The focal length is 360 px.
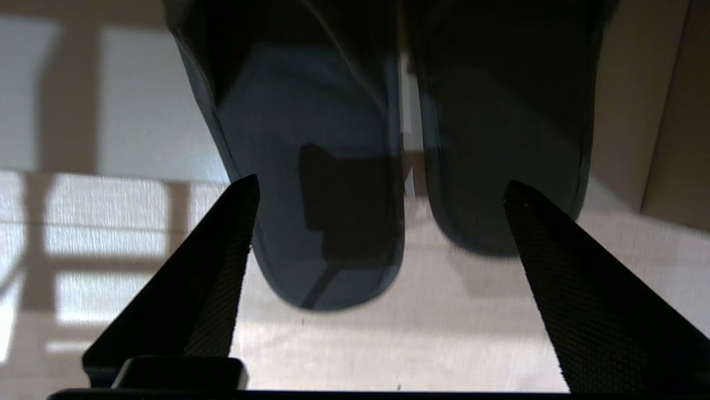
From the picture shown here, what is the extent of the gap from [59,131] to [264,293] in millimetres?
159

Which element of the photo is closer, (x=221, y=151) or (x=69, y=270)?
(x=221, y=151)

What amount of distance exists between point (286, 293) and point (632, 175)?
0.615ft

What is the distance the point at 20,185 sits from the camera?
0.777 feet

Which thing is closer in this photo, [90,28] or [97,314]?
[90,28]

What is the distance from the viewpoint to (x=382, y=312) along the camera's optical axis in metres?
0.274

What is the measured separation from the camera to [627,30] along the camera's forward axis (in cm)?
16.4

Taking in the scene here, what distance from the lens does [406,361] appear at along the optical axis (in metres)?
0.286

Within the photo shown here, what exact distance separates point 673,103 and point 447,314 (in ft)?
0.628

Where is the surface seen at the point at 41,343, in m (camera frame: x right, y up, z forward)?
(-0.233, -0.108, 0.263)

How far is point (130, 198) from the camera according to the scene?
24.2 centimetres

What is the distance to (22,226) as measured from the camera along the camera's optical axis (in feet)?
0.796

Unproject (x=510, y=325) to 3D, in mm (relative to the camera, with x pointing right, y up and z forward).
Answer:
(124, -102, 284)

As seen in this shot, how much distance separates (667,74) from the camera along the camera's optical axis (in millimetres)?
170

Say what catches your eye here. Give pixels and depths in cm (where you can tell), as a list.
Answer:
- slippers (333, 166)
- beige vertical panel (676, 110): 17.3 cm
- pale floor (389, 344): 28.1 cm

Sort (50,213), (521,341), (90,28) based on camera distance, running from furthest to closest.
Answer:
(521,341) > (50,213) > (90,28)

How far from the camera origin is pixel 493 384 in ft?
0.972

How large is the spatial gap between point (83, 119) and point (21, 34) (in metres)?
0.039
